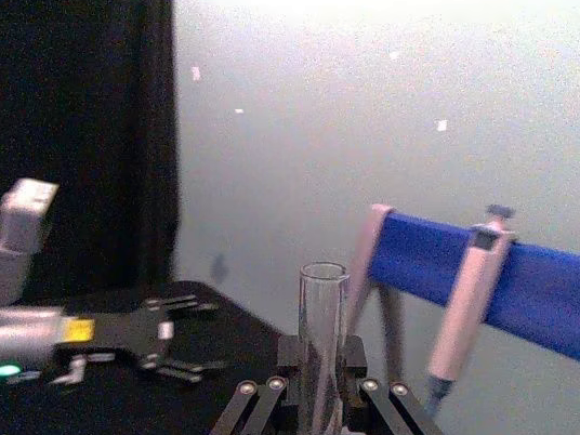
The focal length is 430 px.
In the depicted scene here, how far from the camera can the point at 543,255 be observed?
30.3cm

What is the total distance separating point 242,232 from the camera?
0.819 metres

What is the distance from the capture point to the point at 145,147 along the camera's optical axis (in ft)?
3.199

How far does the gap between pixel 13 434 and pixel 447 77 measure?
60.0 cm

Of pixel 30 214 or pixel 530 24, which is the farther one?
pixel 530 24

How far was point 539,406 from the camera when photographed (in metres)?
0.414

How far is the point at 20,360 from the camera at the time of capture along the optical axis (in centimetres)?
36.4

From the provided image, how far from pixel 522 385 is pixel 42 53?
38.42 inches

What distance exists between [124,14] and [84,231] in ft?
1.585

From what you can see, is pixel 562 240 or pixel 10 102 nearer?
pixel 562 240

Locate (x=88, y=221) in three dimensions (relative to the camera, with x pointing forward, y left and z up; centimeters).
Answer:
(95.7, 44.9, -0.8)

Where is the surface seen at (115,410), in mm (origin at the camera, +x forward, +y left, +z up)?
(494, 201, -223)

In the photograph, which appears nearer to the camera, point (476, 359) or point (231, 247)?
point (476, 359)

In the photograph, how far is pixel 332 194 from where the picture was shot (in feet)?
2.062

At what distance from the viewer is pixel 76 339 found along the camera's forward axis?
1.250 feet

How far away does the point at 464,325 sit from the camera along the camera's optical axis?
0.308m

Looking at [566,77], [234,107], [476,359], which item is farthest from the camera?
[234,107]

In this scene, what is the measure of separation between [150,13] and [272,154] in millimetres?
491

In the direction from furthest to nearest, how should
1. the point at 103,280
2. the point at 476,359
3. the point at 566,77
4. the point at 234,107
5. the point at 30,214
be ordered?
the point at 103,280 → the point at 234,107 → the point at 476,359 → the point at 566,77 → the point at 30,214

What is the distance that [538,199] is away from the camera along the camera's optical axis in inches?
16.00

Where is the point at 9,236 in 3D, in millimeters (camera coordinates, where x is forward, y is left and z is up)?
(304, 198, -13)

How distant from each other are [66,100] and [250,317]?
1.931 ft

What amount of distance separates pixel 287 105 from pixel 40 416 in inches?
20.94
